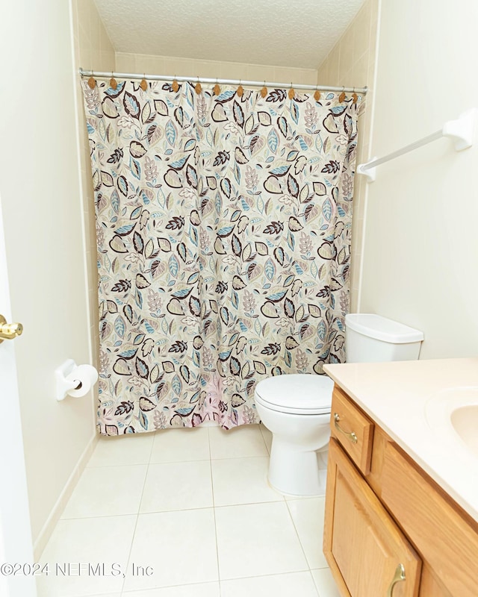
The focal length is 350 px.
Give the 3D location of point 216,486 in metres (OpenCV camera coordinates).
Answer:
(-0.10, 0.87, 1.62)

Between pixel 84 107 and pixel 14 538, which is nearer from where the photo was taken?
pixel 14 538

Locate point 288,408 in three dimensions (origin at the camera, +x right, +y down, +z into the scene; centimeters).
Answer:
(21, 46, 145)

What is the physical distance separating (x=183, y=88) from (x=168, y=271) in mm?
899

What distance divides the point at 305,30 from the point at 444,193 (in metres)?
1.47

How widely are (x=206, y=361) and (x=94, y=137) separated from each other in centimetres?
130

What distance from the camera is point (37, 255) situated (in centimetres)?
126

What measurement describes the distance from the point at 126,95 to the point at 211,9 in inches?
27.9

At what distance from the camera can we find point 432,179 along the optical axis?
1.30 m

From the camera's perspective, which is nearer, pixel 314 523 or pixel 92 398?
pixel 314 523

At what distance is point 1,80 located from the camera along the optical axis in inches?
40.9

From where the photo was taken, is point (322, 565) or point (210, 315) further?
point (210, 315)

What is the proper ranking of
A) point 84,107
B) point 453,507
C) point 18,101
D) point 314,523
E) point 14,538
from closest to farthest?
point 453,507, point 14,538, point 18,101, point 314,523, point 84,107

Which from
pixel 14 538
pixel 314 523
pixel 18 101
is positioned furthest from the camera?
pixel 314 523

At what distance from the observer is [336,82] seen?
219cm

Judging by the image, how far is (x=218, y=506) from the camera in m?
1.50

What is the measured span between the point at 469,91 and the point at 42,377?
1773mm

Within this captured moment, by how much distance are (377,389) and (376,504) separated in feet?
0.81

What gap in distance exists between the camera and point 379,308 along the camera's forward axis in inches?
66.8

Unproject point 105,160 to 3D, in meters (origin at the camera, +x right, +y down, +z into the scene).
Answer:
(-0.66, -0.69, 1.74)

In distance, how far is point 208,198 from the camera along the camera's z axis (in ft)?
6.05

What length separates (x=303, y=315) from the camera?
77.4 inches

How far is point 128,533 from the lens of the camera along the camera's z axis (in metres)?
1.35
